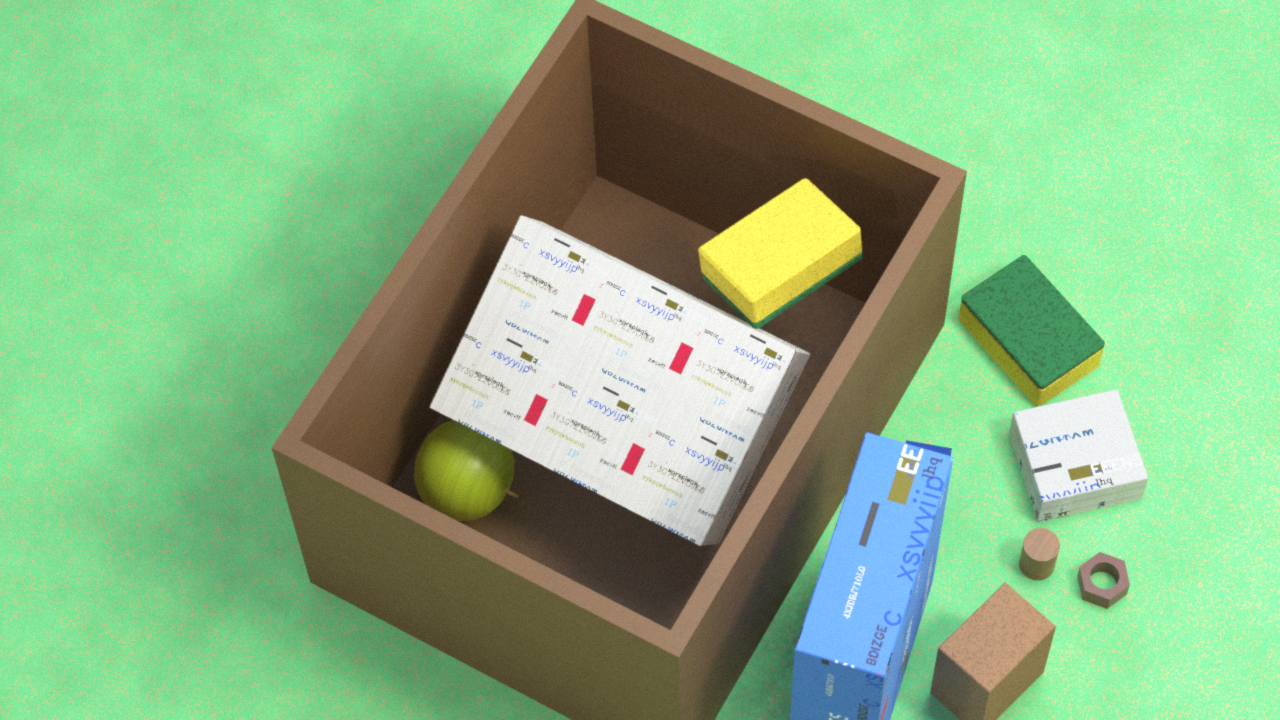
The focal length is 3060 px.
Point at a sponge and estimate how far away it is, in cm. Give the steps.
Position in the image: (1031, 330)
Edge pixels: (986, 279), (1076, 381)
Span in the image = sqrt((1076 - 986)**2 + (381 - 279)**2) = 136 px
Real span ~ 9.9 cm
Distance from the camera = focal length * real span / span in the image = 3060 * 9.9 / 136 = 222.8 cm
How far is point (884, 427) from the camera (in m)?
2.216
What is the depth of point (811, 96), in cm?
234.7
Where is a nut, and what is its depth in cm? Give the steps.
Position in the image: (1110, 568)
Edge pixels: (1078, 571), (1128, 589)
Span in the image = sqrt((1128 - 1078)**2 + (589 - 571)**2) = 53 px
Real span ~ 3.7 cm
Distance from the camera = focal length * real span / span in the image = 3060 * 3.7 / 53 = 213.6 cm
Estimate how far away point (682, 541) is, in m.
2.175
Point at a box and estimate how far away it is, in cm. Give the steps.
Position in the image: (619, 381)
Edge pixels: (571, 478), (666, 283)
Span in the image = sqrt((666 - 571)**2 + (478 - 283)**2) = 217 px
Real span ~ 14.8 cm
Distance from the camera = focal length * real span / span in the image = 3060 * 14.8 / 217 = 208.7 cm
